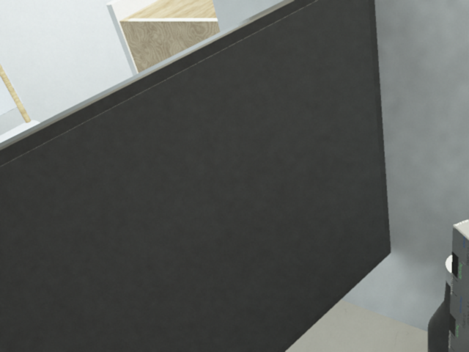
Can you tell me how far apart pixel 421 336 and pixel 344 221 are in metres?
0.25

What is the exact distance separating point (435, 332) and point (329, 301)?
0.11 metres

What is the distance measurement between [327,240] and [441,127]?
0.15 metres

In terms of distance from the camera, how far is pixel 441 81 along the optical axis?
0.41 metres

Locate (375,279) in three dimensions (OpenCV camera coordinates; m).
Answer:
(0.183, 0.135, 0.623)

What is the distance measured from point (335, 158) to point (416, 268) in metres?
0.22

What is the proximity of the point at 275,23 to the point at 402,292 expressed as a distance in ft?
1.35

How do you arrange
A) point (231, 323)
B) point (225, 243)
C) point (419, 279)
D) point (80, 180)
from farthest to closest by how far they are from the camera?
point (419, 279), point (231, 323), point (225, 243), point (80, 180)

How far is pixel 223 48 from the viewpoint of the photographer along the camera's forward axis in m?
0.32

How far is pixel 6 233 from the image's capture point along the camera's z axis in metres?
0.27

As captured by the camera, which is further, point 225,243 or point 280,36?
point 225,243

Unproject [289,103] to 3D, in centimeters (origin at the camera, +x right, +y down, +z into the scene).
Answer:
(4.4, -5.7, 37.9)

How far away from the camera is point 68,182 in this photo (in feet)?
0.93

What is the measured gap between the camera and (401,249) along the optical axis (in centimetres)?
56.3

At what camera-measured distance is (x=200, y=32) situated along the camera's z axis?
577 mm

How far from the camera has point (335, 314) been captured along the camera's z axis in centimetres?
67.7

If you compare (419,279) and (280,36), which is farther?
(419,279)

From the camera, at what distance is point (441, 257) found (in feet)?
1.75

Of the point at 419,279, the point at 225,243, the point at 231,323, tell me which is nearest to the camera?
the point at 225,243

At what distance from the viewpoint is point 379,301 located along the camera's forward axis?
0.64 m

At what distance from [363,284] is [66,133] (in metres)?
0.49

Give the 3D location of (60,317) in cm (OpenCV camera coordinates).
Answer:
(-11.3, 9.2, 31.2)

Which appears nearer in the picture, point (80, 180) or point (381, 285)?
point (80, 180)
